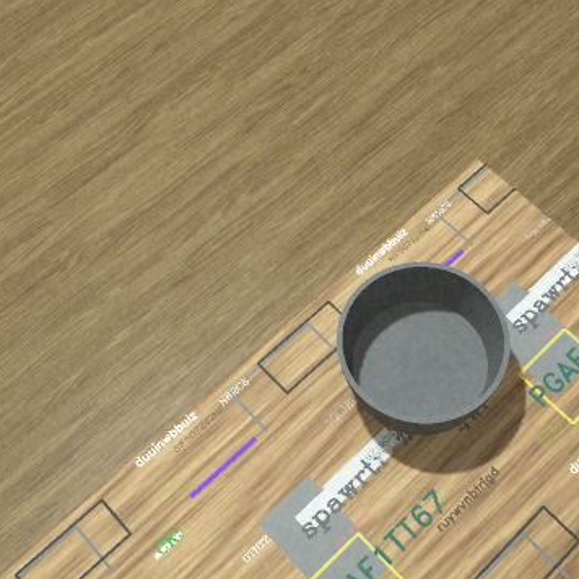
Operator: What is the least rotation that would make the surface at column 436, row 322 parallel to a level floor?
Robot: Approx. 0°.
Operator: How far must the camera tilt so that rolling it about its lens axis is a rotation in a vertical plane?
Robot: Approx. 64°.
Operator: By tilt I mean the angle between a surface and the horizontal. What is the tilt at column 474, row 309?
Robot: Approx. 80°.
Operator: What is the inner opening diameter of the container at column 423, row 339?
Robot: Approx. 91 mm.
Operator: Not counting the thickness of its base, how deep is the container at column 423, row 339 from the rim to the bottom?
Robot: Approx. 36 mm.
